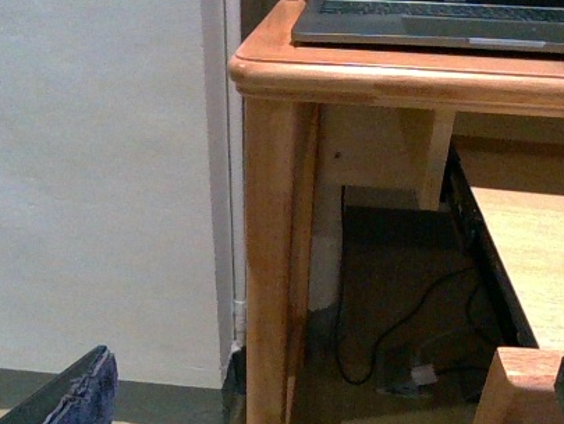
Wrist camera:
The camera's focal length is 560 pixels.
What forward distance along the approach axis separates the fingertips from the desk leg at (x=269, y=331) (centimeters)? 31.6
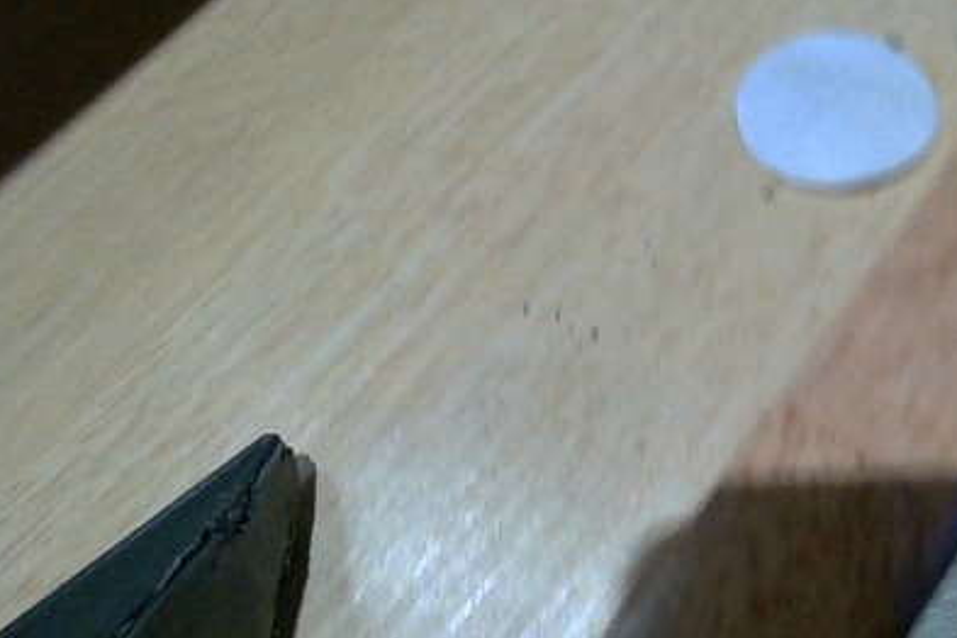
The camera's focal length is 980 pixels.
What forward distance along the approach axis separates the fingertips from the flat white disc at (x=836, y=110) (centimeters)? 4.0
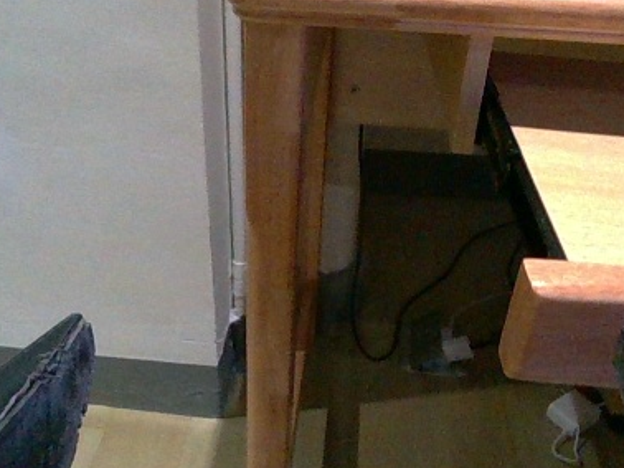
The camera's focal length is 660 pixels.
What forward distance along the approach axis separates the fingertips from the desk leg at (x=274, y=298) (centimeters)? 31.7
